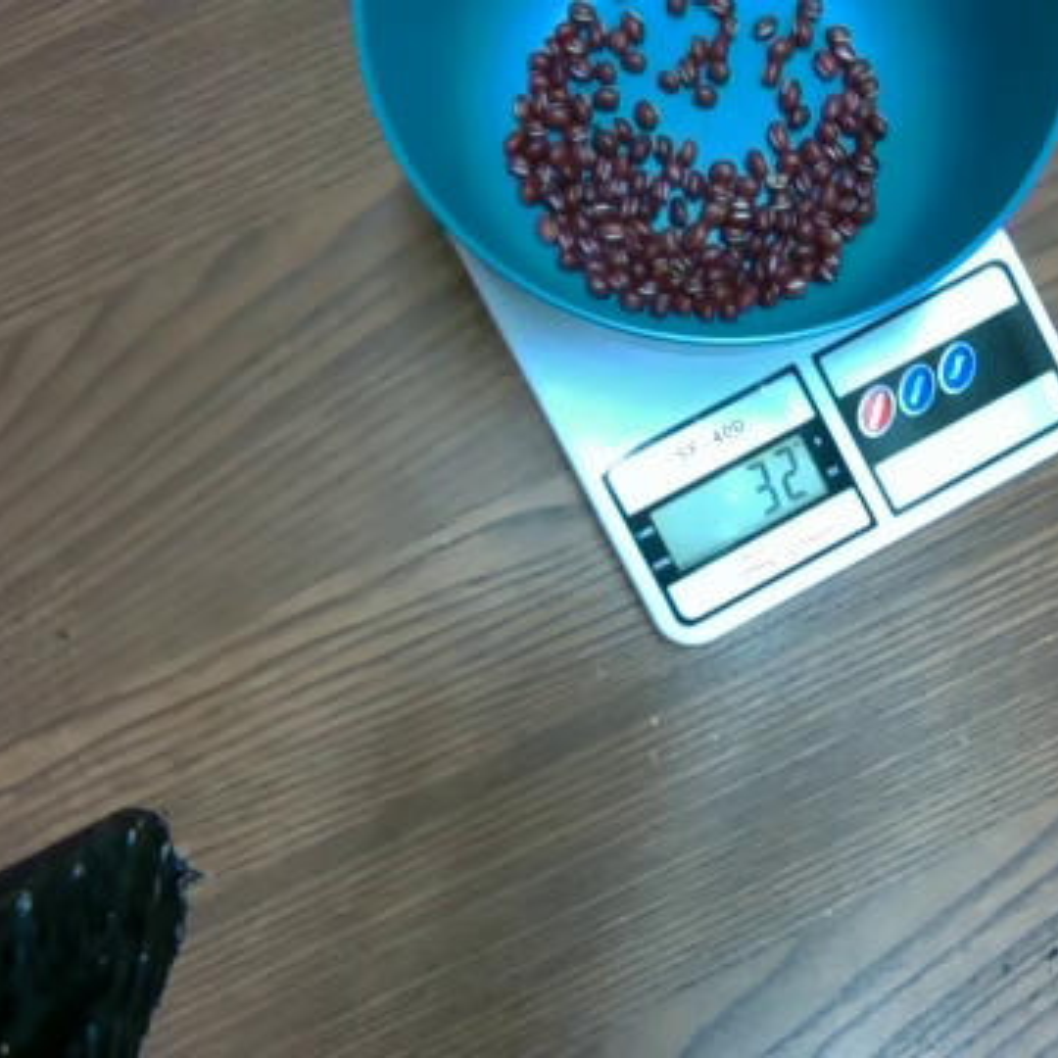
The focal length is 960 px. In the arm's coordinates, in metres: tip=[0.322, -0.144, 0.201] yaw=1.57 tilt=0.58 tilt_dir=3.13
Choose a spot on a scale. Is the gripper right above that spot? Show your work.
Scale: at (836, 468)
Going straight down, the gripper lands at: (636, 719)
Gap right in the picture ≈ 0.060 m
Gap up in the picture ≈ 0.077 m
Picture right, in the arm's axes = (cos(yaw), sin(yaw)) = (cos(1.57), sin(1.57)) = (0.001, 1.000)
Picture up, in the arm's axes = (-sin(yaw), cos(yaw)) = (-1.000, 0.001)
Move = gap right * picture right + gap up * picture up = 0.060 * (0.001, 1.000) + 0.077 * (-1.000, 0.001) = (-0.077, 0.060) m
New position = tip + move = (0.322, -0.144) + (-0.077, 0.060) = (0.245, -0.084) m
Length of the move = sqrt((-0.077)^2 + 0.060^2) = 0.098 m
Lined up (within 0.02 m)? 0.098 >= 0.02, so no
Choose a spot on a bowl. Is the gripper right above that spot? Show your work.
Bowl: at (424, 119)
Going straight down, the gripper lands at: (636, 719)
Gap right in the picture ≈ -0.055 m
Gap up in the picture ≈ 0.153 m
Picture right, in the arm's axes = (cos(yaw), sin(yaw)) = (cos(1.57), sin(1.57)) = (0.001, 1.000)
Picture up, in the arm's axes = (-sin(yaw), cos(yaw)) = (-1.000, 0.001)
Move = gap right * picture right + gap up * picture up = -0.055 * (0.001, 1.000) + 0.153 * (-1.000, 0.001) = (-0.153, -0.055) m
New position = tip + move = (0.322, -0.144) + (-0.153, -0.055) = (0.169, -0.199) m
Length of the move = sqrt((-0.153)^2 + (-0.055)^2) = 0.163 m
Lined up (within 0.02 m)? 0.163 >= 0.02, so no
